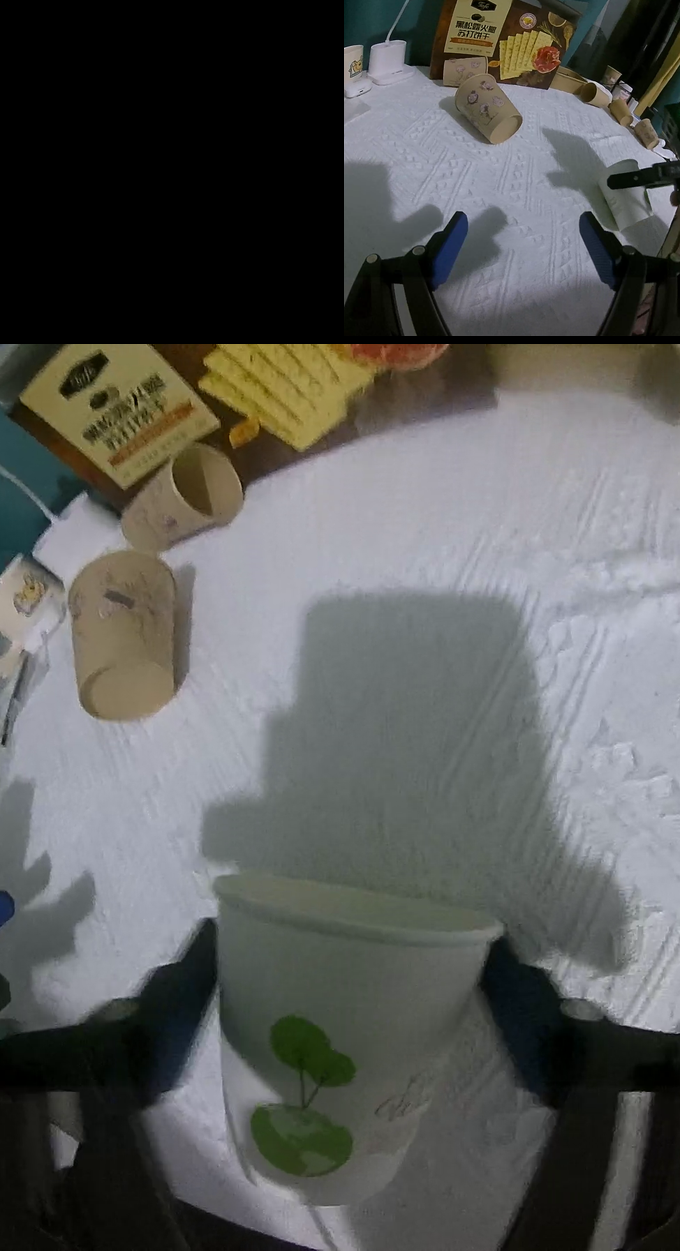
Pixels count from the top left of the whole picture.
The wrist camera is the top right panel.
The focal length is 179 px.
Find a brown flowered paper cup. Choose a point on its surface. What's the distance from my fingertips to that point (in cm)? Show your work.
Where the fingertips would meet: at (522, 213), depth ≈ 13.1 cm
Brown flowered paper cup: at (487, 114), depth ≈ 21.5 cm
Ahead = object depth − fingertip depth = 21.5 − 13.1 = 8.4 cm
Right of the fingertips ≈ -4.4 cm
Down from the fingertips ≈ -10.1 cm
Straight-line distance = √(ahead² + right² + down²) = √(8.4² + (-4.4)² + (-10.1)²) = 13.9 cm
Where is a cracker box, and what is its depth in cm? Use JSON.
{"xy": [504, 36], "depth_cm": 31.6}
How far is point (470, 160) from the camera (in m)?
0.21
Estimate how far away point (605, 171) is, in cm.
24.4
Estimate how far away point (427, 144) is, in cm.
20.4
